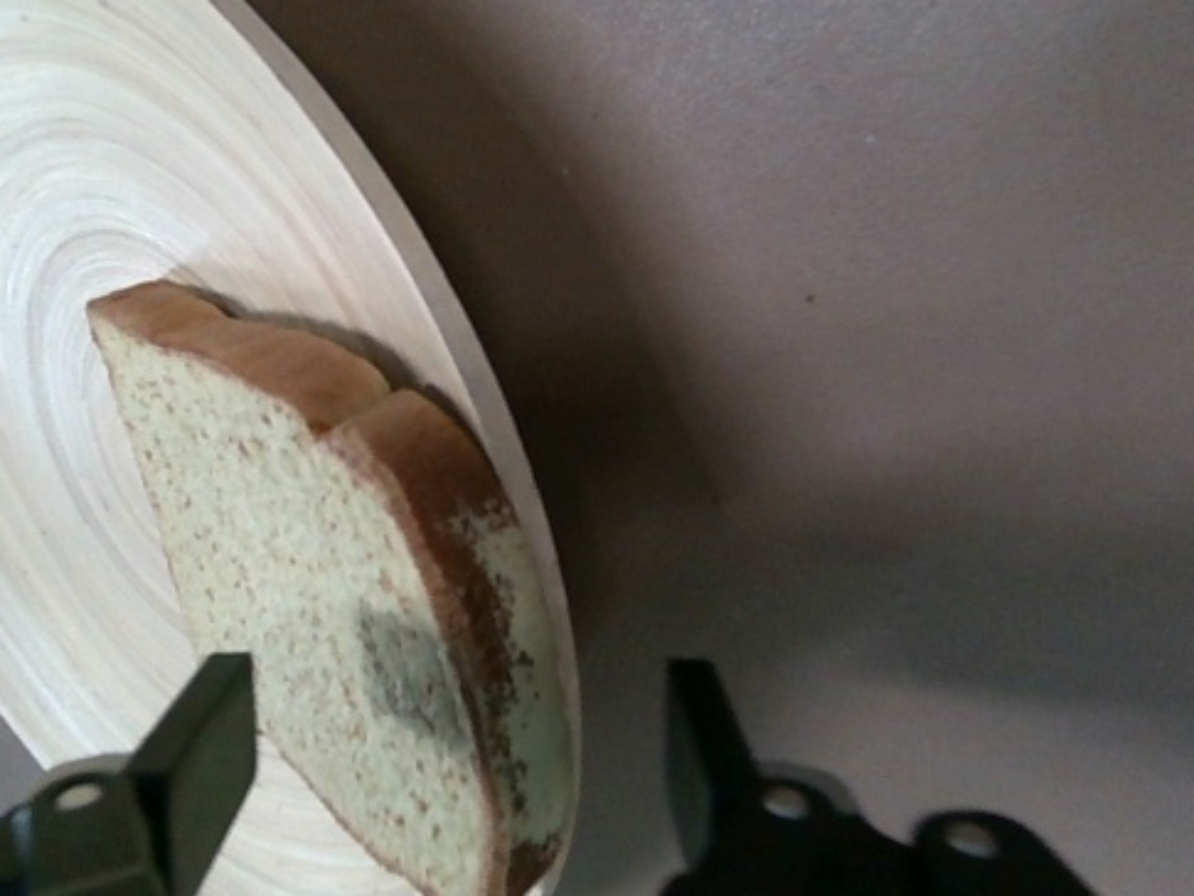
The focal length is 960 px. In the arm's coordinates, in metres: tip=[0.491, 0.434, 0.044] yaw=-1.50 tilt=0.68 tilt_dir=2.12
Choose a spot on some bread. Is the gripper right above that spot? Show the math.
Bread: pixel (313, 572)
Going straight down, the gripper lands at: (465, 698)
Error right in the picture ≈ -0.033 m
Error up in the picture ≈ 0.014 m
Picture right, in the arm's axes = (cos(yaw), sin(yaw)) = (cos(-1.50), sin(-1.50)) = (0.071, -0.997)
Picture up, in the arm's axes = (-sin(yaw), cos(yaw)) = (0.997, 0.071)
Move = error right × picture right + error up × picture up = -0.033 × (0.071, -0.997) + 0.014 × (0.997, 0.071) = (0.012, 0.034) m
Goal = tip + move = (0.491, 0.434) + (0.012, 0.034) = (0.503, 0.468) m
Length of the move = √(0.012² + 0.034²) = 0.036 m
Lined up (within 0.02 m)? 0.036 ≥ 0.02, so no
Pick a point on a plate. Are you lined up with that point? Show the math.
Plate: pixel (8, 200)
Going straight down, the gripper lands at: (465, 698)
Error right in the picture ≈ -0.165 m
Error up in the picture ≈ 0.060 m
Picture right, in the arm's axes = (cos(yaw), sin(yaw)) = (cos(-1.50), sin(-1.50)) = (0.071, -0.997)
Picture up, in the arm's axes = (-sin(yaw), cos(yaw)) = (0.997, 0.071)
Move = error right × picture right + error up × picture up = -0.165 × (0.071, -0.997) + 0.060 × (0.997, 0.071) = (0.048, 0.169) m
Goal = tip + move = (0.491, 0.434) + (0.048, 0.169) = (0.539, 0.603) m
Length of the move = √(0.048² + 0.169²) = 0.176 m
Lined up (within 0.02 m)? 0.176 ≥ 0.02, so no
